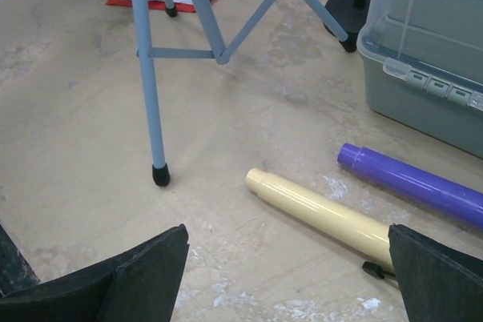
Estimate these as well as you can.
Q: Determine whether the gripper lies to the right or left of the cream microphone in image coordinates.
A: left
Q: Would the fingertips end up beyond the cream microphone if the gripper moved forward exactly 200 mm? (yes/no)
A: Yes
